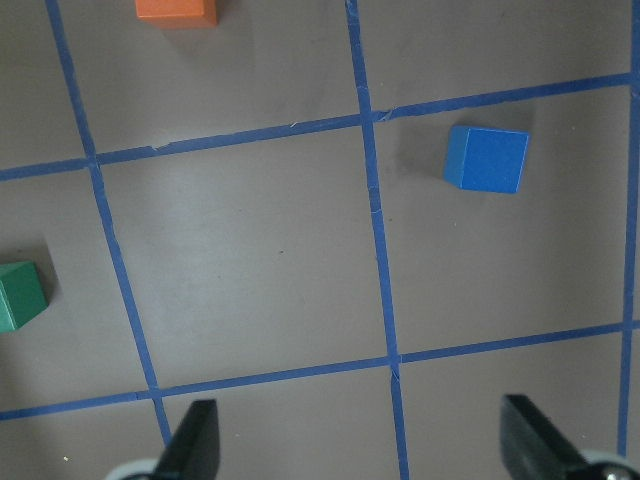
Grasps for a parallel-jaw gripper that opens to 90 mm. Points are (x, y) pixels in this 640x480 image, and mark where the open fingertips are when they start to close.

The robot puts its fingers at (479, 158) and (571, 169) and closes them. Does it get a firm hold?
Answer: No

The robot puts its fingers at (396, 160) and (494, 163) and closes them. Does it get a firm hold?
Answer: No

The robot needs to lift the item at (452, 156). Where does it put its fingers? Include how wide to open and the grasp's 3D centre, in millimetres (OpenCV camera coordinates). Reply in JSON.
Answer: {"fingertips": [[434, 147], [525, 167]], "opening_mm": 81, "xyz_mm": [135, -70, 396]}

